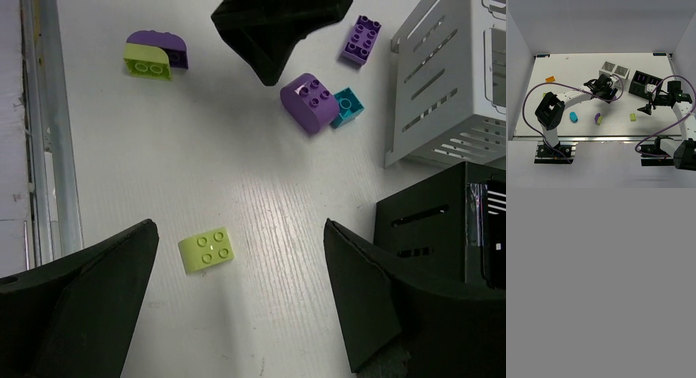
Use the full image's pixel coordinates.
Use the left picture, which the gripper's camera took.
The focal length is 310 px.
Q: What lateral correction lines the TCP up with the black container at (442, 228)?
A) 14.6 centimeters left
B) 14.6 centimeters right
A: B) 14.6 centimeters right
Q: Approach-axis distance from fingertips to the black container at (442, 228), please.
A) 4.2 centimeters
B) 9.1 centimeters
C) 0.9 centimeters
D) 2.0 centimeters
A: A) 4.2 centimeters
Q: Exercise: find the lateral displacement from the fingertips to the lime lego at (206, 249).
A) 3.8 centimeters right
B) 3.8 centimeters left
A: B) 3.8 centimeters left
Q: What is the forward (approach-axis) distance from the jaw tips to the lime lego at (206, 249)?
A) 26.7 centimeters
B) 6.1 centimeters
C) 56.0 centimeters
D) 12.7 centimeters
A: B) 6.1 centimeters
